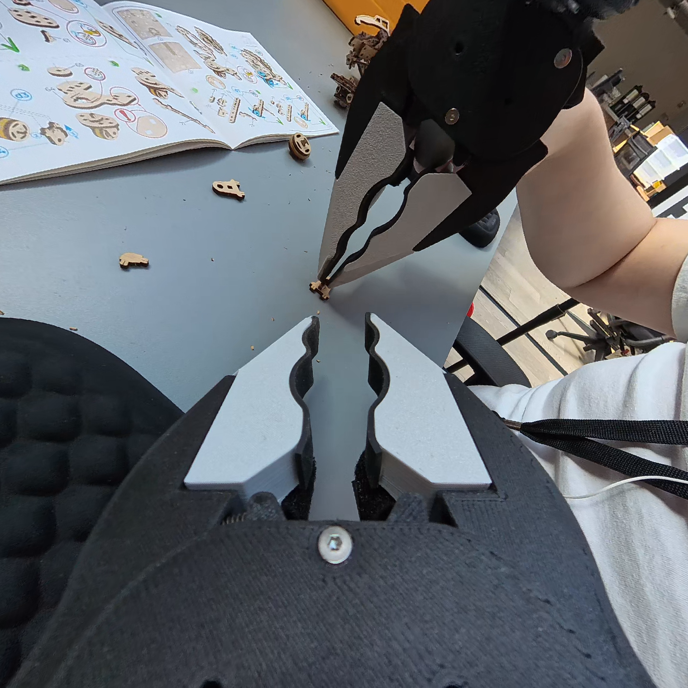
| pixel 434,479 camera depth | 6.4 cm |
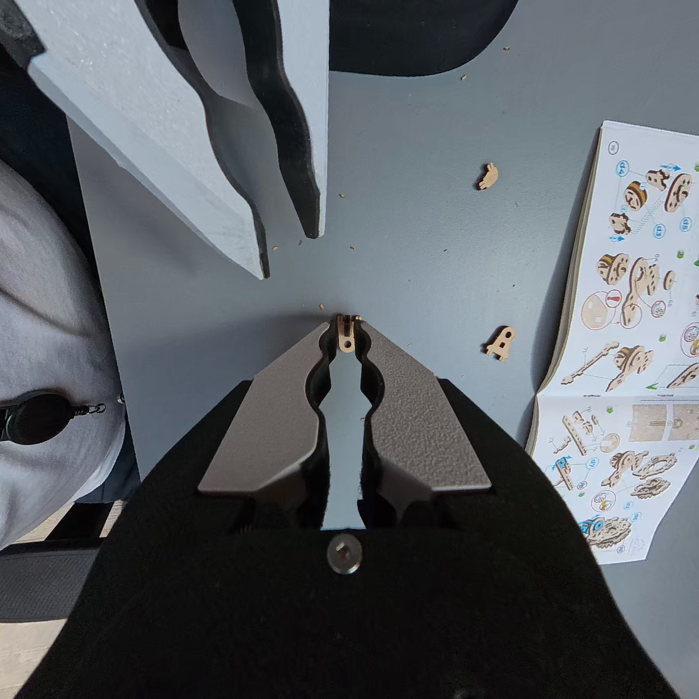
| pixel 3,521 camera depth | 18.8 cm |
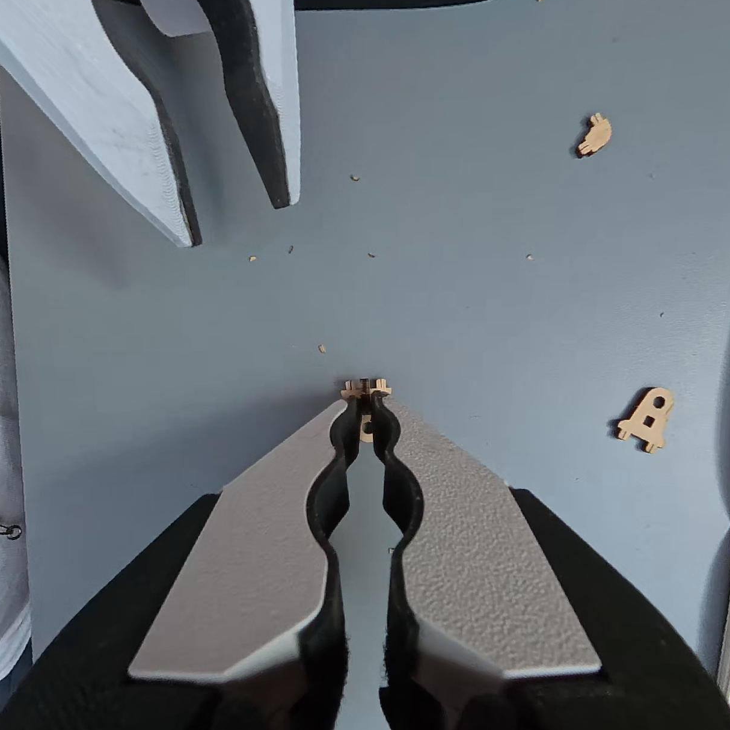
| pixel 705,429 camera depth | 15.7 cm |
